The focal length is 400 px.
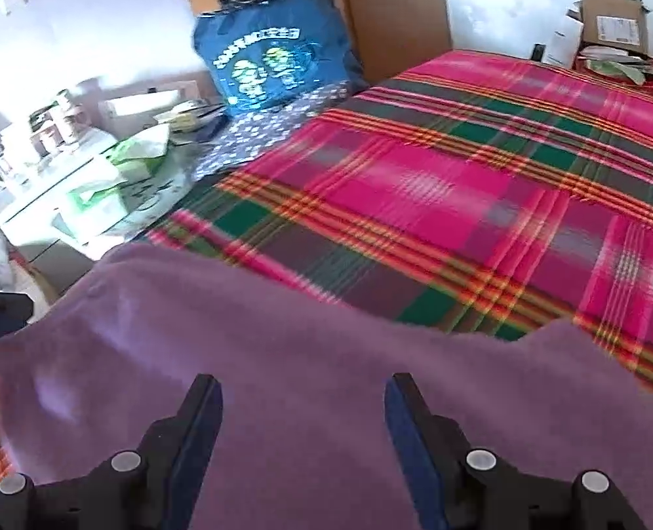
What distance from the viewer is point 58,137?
102.8cm

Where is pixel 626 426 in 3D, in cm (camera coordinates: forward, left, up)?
(11.6, -12.0, -6.2)

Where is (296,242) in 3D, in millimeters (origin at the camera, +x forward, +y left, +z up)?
(268, 20, 15)

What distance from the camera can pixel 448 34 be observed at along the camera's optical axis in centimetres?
129.9

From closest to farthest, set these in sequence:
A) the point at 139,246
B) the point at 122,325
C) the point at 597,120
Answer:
the point at 122,325 < the point at 139,246 < the point at 597,120

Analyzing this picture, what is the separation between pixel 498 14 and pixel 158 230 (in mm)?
1385

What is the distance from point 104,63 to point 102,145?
577 mm

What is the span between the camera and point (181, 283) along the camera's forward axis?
0.704ft

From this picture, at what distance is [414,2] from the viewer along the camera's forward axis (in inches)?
43.25

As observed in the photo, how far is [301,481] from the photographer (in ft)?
0.455

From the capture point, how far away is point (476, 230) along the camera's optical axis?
0.243 meters

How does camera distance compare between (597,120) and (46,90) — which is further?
(46,90)

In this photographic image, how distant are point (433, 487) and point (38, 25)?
1634 mm

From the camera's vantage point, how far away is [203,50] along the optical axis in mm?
683

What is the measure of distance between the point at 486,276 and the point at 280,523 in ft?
0.542

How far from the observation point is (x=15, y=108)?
1.029m

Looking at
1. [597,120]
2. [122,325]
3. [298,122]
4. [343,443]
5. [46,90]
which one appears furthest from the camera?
[46,90]

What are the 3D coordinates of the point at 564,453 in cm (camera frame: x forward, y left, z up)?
(12.3, -9.3, -7.1)

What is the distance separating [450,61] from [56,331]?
1.812 ft

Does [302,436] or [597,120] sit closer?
[302,436]

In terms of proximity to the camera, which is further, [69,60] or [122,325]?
[69,60]

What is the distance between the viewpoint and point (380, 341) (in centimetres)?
17.7

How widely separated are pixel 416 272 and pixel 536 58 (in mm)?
1286
